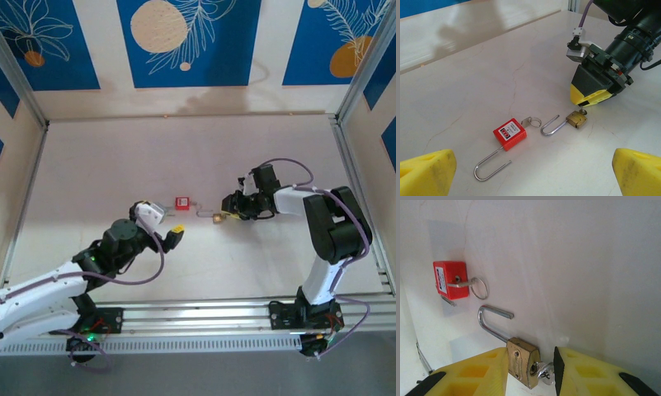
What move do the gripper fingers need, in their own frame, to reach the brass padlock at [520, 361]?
Left 0.008 meters, down 0.018 meters, forward 0.012 meters
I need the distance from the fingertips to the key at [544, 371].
0.021 meters
